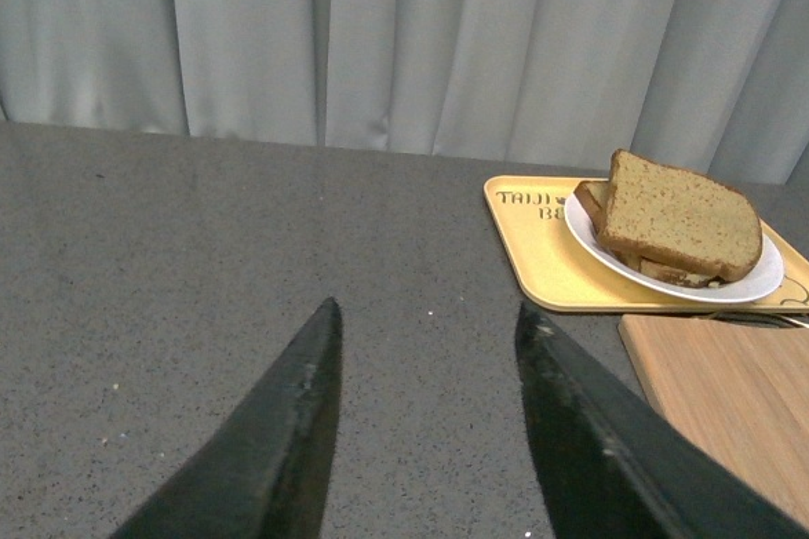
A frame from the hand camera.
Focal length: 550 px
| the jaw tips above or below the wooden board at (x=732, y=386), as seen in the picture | Above. |
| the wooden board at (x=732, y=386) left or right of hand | Right. |
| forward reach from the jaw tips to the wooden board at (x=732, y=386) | 21.3 cm. |
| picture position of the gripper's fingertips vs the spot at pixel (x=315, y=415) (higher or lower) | Higher. |
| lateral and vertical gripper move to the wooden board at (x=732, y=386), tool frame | Right: 26.3 cm, then down: 25.1 cm. |
